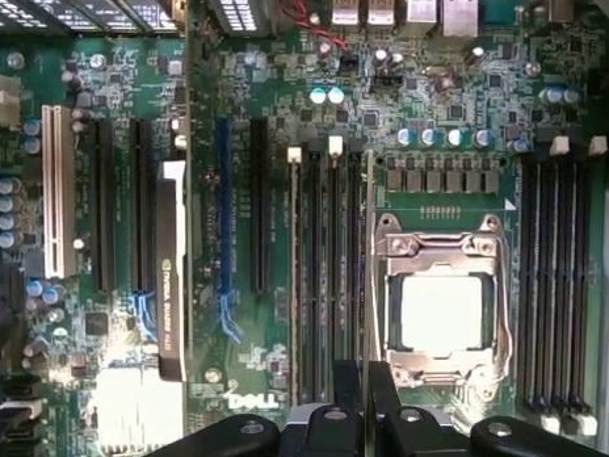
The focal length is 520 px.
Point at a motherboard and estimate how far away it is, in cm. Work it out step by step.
Location: (234, 216)
Edges: (3, 250), (602, 233)
Size in the image = sqrt((602 - 3)**2 + (250 - 233)**2) = 599 px
Physical size ~ 32.0 cm
Depth = focal length * physical size / size in the image = 520 * 32.0 / 599 = 27.8 cm
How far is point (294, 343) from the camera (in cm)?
27.2
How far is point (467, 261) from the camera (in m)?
0.273
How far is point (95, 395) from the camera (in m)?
0.273
